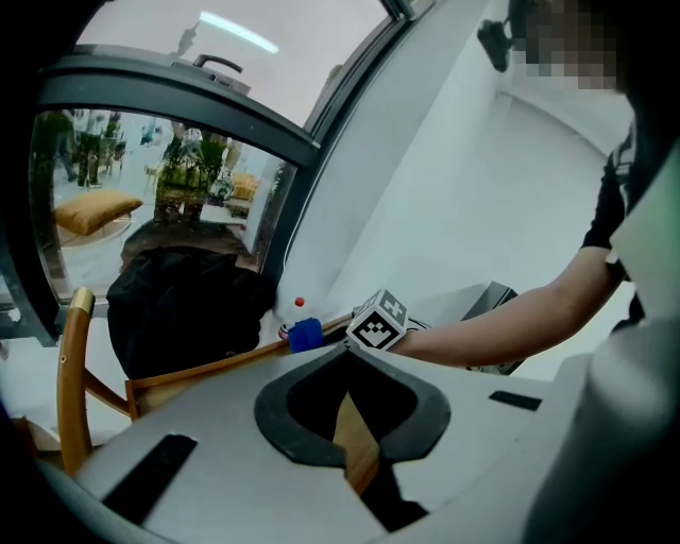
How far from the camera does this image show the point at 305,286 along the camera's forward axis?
559 millimetres

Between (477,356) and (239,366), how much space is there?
37.7 centimetres

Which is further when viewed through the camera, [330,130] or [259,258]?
[259,258]

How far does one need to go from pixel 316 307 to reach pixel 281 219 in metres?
0.364

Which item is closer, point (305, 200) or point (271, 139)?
point (271, 139)

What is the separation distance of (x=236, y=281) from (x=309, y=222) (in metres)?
0.296

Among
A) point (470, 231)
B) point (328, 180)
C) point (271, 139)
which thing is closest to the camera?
point (271, 139)

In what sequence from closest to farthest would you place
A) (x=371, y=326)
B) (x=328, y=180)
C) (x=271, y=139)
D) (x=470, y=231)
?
(x=371, y=326)
(x=271, y=139)
(x=328, y=180)
(x=470, y=231)

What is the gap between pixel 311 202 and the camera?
51.3cm

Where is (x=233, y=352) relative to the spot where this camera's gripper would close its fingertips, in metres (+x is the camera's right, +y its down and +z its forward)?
(-0.289, 0.157, 0.229)

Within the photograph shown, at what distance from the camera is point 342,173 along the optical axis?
0.440 m

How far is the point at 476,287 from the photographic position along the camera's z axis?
961 millimetres

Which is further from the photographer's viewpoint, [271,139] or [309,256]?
[309,256]

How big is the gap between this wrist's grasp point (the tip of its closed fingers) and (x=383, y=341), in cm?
12.6

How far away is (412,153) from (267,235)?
613mm

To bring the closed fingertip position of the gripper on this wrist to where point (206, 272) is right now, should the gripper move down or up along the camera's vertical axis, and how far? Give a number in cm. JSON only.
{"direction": "up", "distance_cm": 4.8}

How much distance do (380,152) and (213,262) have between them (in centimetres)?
56.6

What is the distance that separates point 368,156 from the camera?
391 mm

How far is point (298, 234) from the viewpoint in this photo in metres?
0.560

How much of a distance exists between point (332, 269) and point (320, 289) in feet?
0.279

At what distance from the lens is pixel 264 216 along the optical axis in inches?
25.76

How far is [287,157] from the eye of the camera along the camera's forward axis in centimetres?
42.2

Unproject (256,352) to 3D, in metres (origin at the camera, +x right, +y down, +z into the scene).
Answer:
(-0.157, 0.149, 0.253)

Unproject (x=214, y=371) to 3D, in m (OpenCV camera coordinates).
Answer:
(-0.201, 0.159, 0.186)

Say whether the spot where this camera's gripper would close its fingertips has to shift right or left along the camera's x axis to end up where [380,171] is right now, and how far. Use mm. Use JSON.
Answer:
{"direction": "right", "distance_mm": 92}

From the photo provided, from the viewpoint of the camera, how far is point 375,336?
0.711 ft

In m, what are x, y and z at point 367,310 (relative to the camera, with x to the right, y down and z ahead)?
(0.033, 0.056, 0.216)
